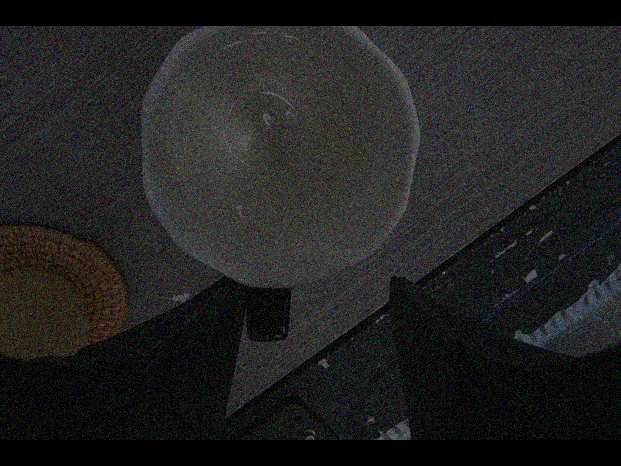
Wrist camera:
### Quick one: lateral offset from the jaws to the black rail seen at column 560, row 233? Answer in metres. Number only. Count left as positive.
-0.19

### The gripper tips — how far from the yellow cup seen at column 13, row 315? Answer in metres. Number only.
0.14

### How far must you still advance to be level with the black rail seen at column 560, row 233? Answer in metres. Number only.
0.10

